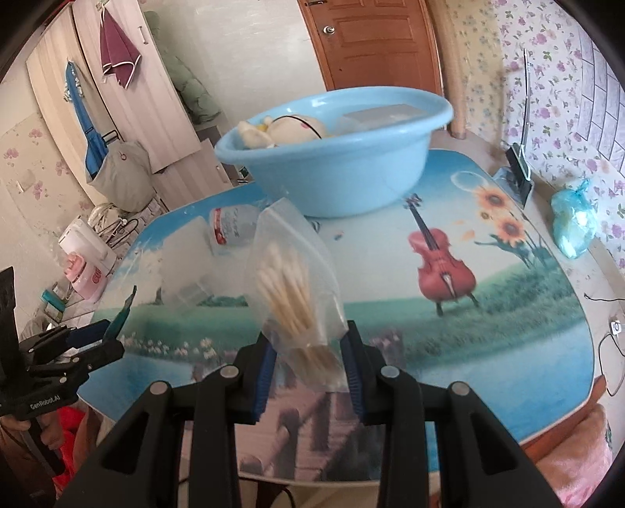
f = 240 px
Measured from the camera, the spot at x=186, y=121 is 27.1 inches away.
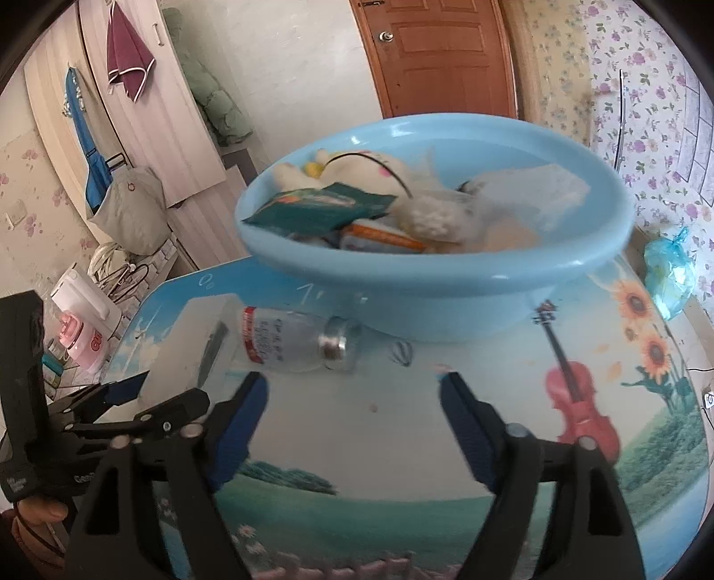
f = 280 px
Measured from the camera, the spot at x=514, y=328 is 5.9 inches away.
